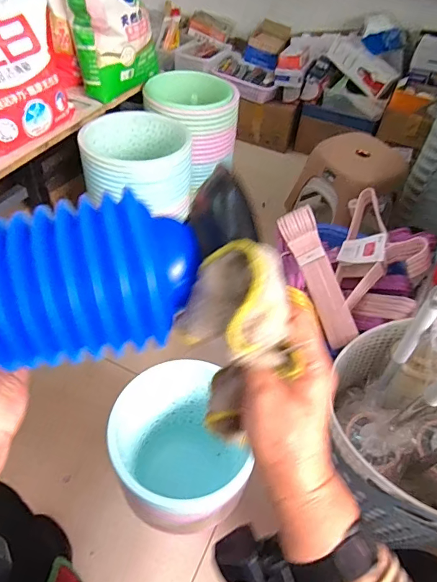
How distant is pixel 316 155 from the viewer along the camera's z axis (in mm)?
1303

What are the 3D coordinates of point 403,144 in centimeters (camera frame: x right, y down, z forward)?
(74.2, -59.0, 163.6)

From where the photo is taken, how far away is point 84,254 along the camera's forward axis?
0.258 m

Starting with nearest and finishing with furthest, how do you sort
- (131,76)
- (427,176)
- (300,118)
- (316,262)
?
(316,262), (131,76), (427,176), (300,118)

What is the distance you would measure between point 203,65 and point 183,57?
0.108 m

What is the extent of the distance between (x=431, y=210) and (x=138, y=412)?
1.143 meters

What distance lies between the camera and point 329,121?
1.710 m

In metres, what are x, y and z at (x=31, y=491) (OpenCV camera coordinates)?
(-0.388, 0.415, 0.844)

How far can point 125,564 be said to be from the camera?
794 mm

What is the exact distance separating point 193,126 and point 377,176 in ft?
1.910

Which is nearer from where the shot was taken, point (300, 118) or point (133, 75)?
point (133, 75)

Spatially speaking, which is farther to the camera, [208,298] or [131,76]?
[131,76]

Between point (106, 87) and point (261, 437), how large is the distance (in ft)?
3.349

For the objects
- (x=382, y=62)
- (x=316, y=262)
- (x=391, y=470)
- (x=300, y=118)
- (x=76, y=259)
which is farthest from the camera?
(x=300, y=118)

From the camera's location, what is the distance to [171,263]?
0.969 ft

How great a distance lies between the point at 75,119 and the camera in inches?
38.54

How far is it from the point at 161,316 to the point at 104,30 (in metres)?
0.934

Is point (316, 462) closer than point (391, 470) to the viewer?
Yes

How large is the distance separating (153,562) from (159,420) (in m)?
0.291

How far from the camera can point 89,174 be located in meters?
0.955

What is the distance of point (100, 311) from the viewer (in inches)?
10.26

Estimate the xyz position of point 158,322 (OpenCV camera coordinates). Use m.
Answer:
(-0.042, 0.022, 0.283)

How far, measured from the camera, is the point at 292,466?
26.5 cm
